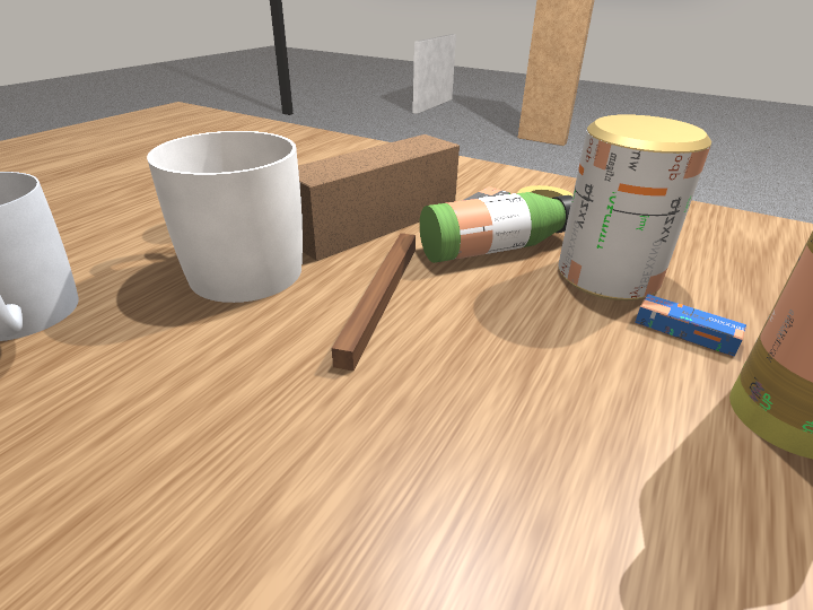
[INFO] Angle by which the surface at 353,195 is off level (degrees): 90
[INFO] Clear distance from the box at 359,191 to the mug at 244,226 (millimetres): 3
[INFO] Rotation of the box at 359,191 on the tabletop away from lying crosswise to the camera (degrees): 43
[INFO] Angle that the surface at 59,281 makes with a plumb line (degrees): 4
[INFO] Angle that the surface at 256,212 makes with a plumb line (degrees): 1
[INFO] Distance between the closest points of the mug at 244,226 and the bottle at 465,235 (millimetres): 93
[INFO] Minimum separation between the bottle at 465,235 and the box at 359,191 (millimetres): 35
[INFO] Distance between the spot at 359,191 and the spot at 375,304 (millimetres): 115
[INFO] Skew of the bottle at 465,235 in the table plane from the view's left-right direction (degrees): 21
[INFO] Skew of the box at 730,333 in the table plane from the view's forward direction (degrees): 56
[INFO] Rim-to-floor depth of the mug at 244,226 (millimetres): 88
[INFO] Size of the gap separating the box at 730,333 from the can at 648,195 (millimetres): 9
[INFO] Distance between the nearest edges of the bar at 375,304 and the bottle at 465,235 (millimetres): 5
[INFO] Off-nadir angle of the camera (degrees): 56
